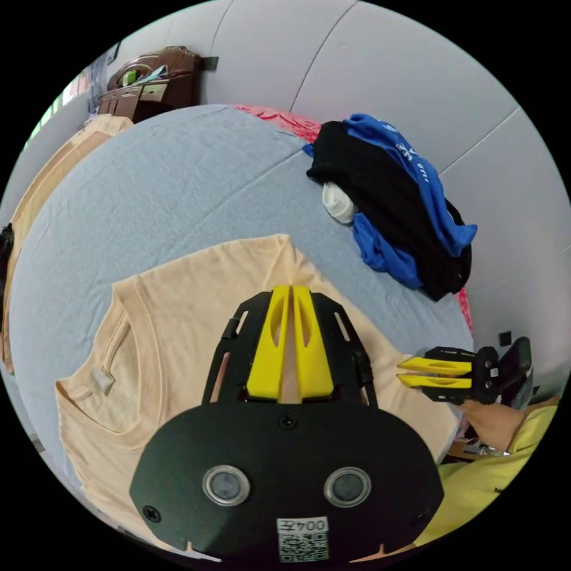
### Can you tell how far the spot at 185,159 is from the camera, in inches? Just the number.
9

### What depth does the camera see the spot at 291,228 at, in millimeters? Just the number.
243

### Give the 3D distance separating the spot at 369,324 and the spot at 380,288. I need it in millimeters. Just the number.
89

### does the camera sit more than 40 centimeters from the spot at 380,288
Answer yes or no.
no

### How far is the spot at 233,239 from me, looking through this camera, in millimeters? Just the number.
211

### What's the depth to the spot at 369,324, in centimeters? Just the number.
22

